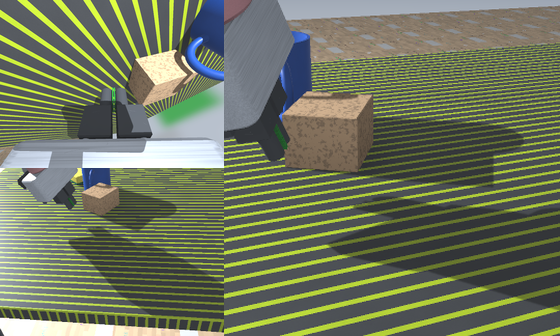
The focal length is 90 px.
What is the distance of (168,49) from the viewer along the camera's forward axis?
14.5 centimetres

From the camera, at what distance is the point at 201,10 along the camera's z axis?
0.357 ft

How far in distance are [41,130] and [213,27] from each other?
343 mm

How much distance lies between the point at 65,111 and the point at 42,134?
11.7 cm

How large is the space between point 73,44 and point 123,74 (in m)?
0.09

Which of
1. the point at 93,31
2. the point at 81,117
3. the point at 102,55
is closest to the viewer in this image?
the point at 93,31

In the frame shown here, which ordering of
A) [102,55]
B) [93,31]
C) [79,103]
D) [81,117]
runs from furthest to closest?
[81,117], [79,103], [102,55], [93,31]

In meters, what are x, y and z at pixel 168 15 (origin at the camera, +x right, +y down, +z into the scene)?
(0.062, -0.074, 0.101)

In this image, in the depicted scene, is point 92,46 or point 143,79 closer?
point 92,46

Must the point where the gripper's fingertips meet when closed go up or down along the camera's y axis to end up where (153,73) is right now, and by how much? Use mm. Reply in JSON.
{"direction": "up", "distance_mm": 23}

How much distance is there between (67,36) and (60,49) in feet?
0.05

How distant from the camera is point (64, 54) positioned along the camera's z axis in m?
0.10

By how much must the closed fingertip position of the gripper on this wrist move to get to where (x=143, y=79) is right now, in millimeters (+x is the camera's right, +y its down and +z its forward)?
(41, -16, 13)

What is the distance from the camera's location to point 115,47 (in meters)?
0.11

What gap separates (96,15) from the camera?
79 mm

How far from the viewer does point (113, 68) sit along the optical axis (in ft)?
0.45

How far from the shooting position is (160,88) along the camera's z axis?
0.406ft

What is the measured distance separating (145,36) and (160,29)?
1.9 centimetres

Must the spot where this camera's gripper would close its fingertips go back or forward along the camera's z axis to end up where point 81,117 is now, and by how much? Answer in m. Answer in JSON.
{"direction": "forward", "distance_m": 0.117}

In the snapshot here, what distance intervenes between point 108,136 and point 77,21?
0.306ft

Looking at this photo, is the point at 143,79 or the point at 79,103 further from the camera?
the point at 79,103

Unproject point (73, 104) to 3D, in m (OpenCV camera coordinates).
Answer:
(-0.072, 0.037, 0.173)

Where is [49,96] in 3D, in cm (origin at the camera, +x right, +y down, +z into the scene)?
(-9.1, 1.8, 13.5)

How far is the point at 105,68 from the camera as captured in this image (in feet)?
0.43

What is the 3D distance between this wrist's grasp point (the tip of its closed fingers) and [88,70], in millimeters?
43

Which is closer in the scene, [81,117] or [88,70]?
[88,70]

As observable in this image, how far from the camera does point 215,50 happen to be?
11.7cm
